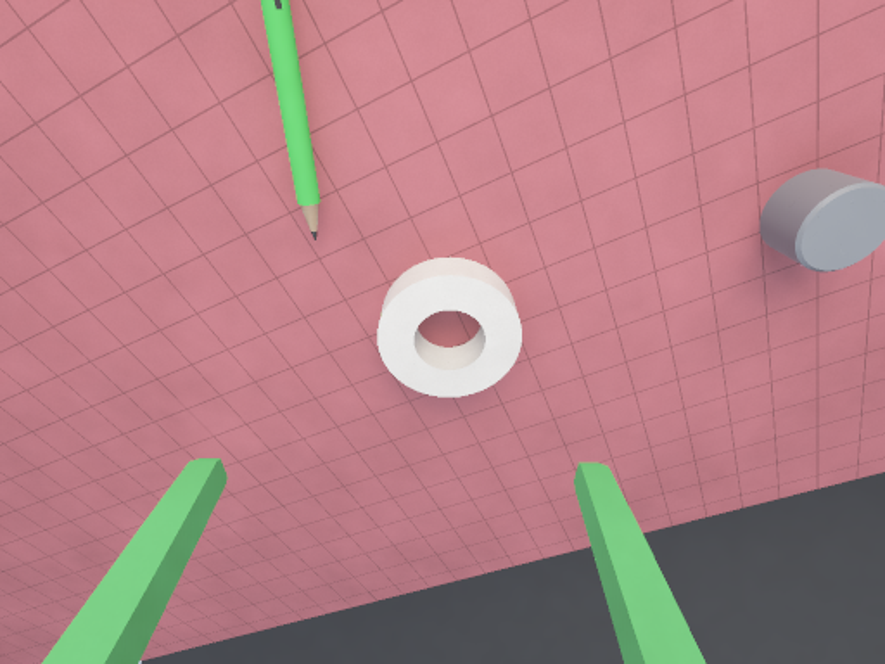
Q: gripper axis vs the pen: inside 5 cm?
A: Nope
Q: gripper axis vs the roll of tape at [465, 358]: inside 2.7 cm?
A: Nope
Q: Is the separation between the cylinder and the tool tip below 8.7 cm?
A: Nope
Q: Give the along-axis distance from the fingertip plane to the pen.
A: 10.2 cm
Q: What's the distance to the roll of tape from the camera position?
A: 21.2 cm
Q: Quick check: fingertips to the surface at [714, 374], along the approach axis, how far?
A: 11.2 cm
